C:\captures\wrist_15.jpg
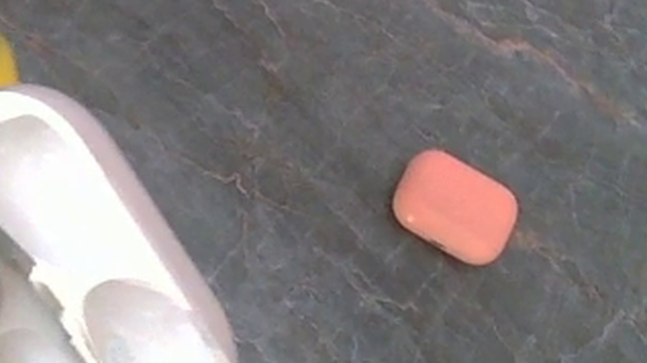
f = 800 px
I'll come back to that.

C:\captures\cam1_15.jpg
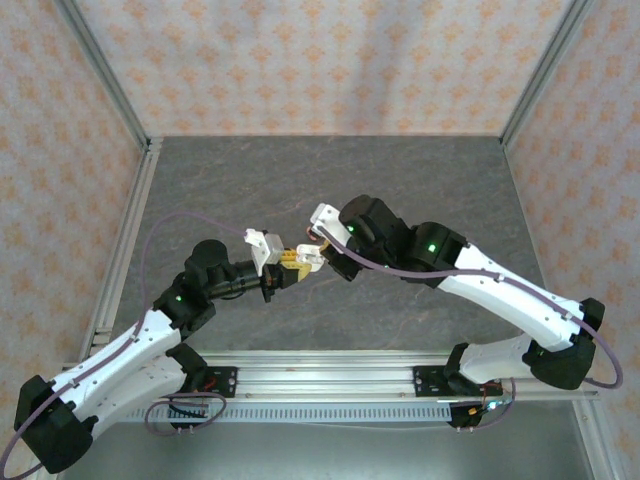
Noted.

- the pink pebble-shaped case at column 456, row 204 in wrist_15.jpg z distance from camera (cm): 39.2
